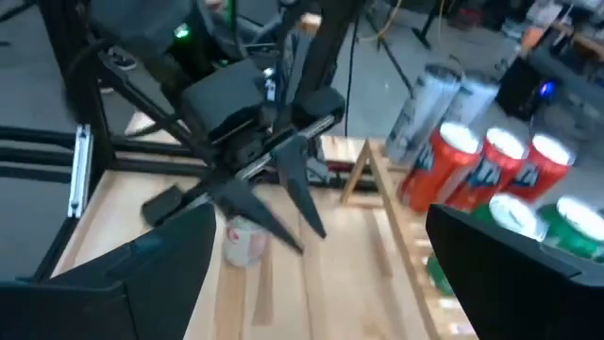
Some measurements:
<question>Would a gripper nudging the silver can @ (437, 84) straight to the image's closest side edge push it left or right?</question>
<answer>right</answer>
<question>Is it untrue that the red-and-white can @ (246, 237) is not left of the green can @ (573, 218)?</question>
<answer>yes</answer>
<question>Would pushing the green can @ (573, 218) to the right, as seen from the camera, move it toward the silver can @ (437, 84)?</question>
<answer>no</answer>
